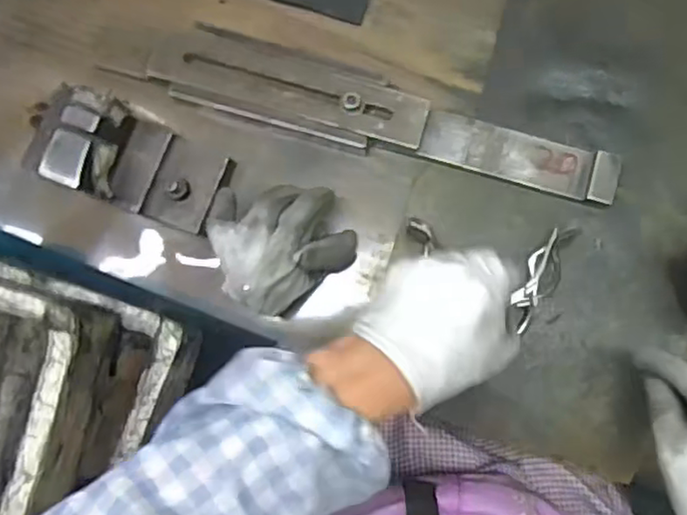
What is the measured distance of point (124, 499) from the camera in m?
0.335

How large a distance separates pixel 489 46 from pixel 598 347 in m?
0.254

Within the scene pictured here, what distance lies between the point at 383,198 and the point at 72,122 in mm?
209

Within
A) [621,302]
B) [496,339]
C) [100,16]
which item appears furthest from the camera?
[100,16]

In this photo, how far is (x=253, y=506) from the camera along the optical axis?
34.7 centimetres

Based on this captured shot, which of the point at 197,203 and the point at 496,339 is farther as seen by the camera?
the point at 197,203

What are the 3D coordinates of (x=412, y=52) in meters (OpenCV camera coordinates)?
(0.058, -0.162, 0.524)

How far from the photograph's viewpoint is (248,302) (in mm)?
454

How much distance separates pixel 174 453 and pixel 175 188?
0.673 ft

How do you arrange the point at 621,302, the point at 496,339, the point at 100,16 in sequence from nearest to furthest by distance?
the point at 496,339 → the point at 621,302 → the point at 100,16

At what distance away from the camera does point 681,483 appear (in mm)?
355

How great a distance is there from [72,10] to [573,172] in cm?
40.2

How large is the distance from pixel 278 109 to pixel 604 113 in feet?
0.824

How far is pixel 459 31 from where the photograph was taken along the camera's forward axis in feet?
1.722

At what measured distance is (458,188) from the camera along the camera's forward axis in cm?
49.6

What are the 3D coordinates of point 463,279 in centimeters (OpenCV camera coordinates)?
(7.0, 1.3, 37.0)

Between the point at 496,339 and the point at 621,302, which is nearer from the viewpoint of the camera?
the point at 496,339

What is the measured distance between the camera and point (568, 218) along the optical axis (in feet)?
1.578

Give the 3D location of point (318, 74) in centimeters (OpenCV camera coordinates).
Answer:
(-1.4, -13.4, 49.8)

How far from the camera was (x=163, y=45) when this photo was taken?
20.71 inches

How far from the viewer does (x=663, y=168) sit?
0.480m

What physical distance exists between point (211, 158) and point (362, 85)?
4.84 inches
